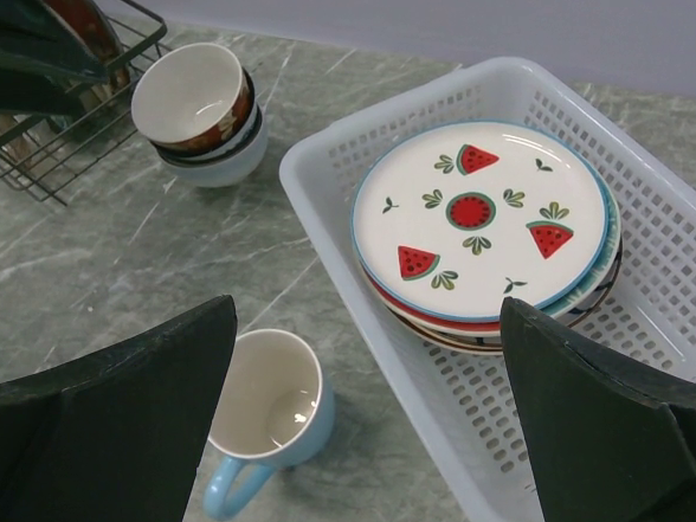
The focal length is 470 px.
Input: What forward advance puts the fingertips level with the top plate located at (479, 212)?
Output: about 19.6 centimeters
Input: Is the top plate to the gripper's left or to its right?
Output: right
